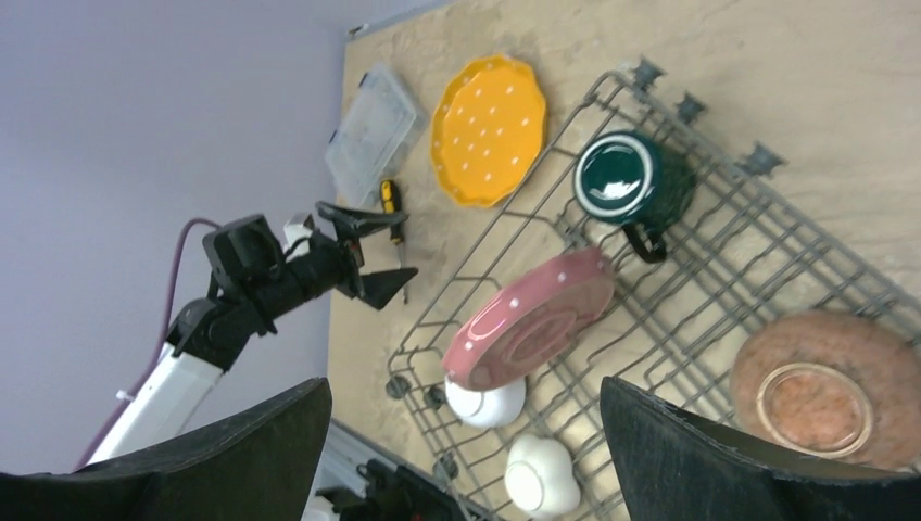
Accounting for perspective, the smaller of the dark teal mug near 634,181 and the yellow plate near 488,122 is the dark teal mug.
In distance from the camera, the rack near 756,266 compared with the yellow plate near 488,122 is closer.
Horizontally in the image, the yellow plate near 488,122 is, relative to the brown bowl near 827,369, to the left.
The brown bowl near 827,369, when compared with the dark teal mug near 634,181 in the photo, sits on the right.
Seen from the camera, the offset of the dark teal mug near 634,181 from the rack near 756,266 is 11.7 cm to the left, 7.1 cm up and 2.2 cm back.
